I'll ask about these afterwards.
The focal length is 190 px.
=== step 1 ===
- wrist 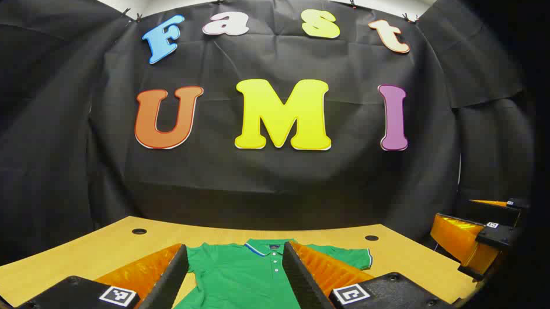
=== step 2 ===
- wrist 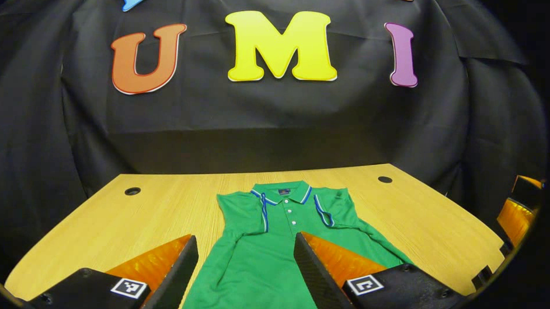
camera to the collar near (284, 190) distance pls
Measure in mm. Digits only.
543
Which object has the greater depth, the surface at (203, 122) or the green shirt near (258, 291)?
surface at (203, 122)
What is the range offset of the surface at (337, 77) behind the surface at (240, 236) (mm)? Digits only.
229
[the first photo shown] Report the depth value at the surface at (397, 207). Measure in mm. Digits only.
690
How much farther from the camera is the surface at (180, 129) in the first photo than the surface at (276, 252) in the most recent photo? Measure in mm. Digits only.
308
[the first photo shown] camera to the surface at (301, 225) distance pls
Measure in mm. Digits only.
658
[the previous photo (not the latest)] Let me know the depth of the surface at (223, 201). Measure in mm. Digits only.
629
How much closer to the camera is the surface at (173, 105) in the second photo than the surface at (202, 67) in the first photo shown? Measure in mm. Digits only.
108
